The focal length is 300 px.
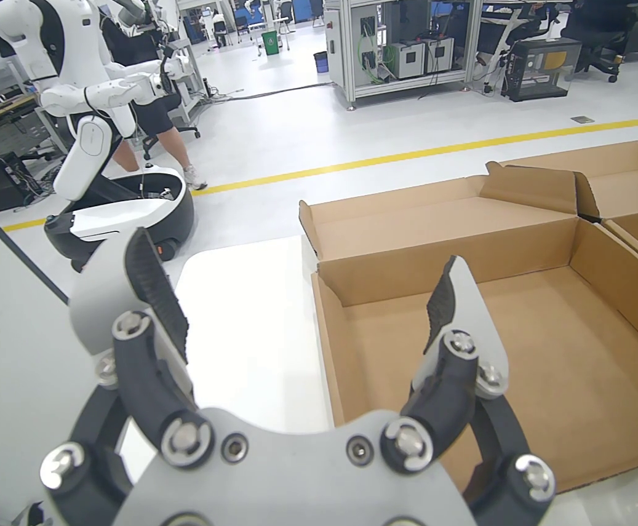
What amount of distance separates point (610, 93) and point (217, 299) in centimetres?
368.5

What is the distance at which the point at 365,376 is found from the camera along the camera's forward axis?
0.30m

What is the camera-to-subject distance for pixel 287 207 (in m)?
1.77

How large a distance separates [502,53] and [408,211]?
3.15 m

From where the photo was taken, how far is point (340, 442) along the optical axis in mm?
64

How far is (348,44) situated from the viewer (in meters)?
2.37

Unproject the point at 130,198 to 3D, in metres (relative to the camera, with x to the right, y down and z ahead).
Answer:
(-1.026, -0.349, 1.499)

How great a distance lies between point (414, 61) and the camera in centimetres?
257.7

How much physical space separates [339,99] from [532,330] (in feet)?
10.59

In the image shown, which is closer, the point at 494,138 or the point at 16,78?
the point at 494,138

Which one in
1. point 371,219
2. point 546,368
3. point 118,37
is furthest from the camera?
point 118,37

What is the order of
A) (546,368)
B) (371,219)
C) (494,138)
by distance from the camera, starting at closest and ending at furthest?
(546,368), (371,219), (494,138)

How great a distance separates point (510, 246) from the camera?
353mm

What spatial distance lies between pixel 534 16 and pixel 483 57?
1.595 ft

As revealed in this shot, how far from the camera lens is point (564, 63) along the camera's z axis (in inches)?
97.44

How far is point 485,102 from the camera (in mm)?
2521

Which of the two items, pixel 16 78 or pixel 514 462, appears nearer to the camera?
pixel 514 462

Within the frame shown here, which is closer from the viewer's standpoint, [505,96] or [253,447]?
[253,447]

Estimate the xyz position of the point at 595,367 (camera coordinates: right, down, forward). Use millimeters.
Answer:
(257, 98, 281)

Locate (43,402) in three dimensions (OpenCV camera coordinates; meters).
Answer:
(-0.430, 0.221, 0.418)

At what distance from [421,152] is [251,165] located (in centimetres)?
124.0

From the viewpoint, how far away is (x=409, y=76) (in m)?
2.69

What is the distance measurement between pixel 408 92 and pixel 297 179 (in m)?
1.76
